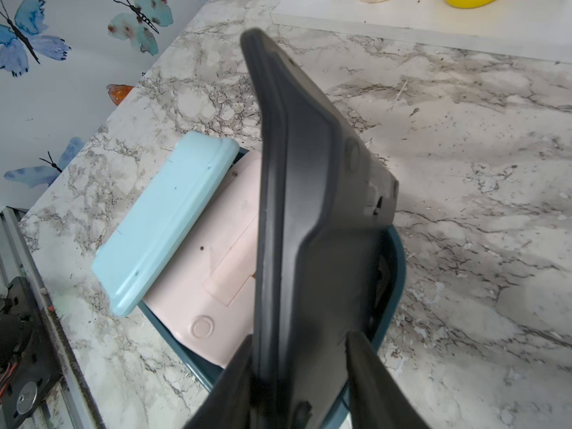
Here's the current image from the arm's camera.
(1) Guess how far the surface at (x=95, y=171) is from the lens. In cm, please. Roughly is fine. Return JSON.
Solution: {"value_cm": 45}
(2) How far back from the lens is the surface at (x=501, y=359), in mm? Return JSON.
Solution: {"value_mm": 166}
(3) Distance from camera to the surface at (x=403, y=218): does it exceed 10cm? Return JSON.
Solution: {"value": true}
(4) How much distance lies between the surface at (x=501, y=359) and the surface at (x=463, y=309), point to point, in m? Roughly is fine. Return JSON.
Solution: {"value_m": 0.04}
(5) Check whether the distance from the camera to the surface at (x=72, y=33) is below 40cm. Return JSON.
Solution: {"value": false}
